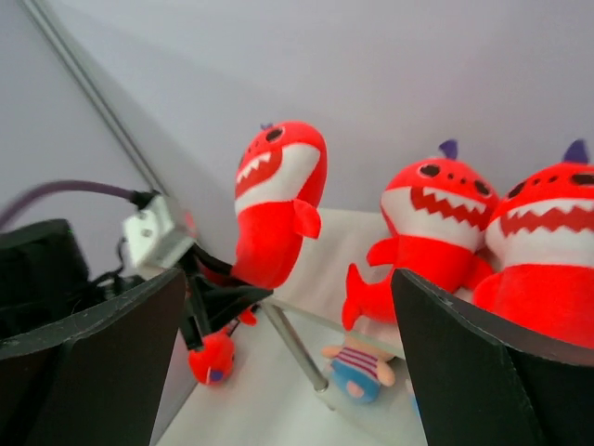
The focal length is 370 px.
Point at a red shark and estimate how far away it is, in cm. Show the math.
Location: (283, 166)
Edges: (268, 288), (287, 122)
Apparent size = sqrt((287 - 268)^2 + (288 - 122)^2) = 167 px
Real size: about 17.0 cm
Distance = focal length * real size / apparent size = 370 * 17.0 / 167 = 37.7 cm
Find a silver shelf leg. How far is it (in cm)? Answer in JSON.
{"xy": [277, 318], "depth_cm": 58.7}
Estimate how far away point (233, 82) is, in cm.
65.8
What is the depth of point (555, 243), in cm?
26.0
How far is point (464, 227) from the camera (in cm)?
34.8
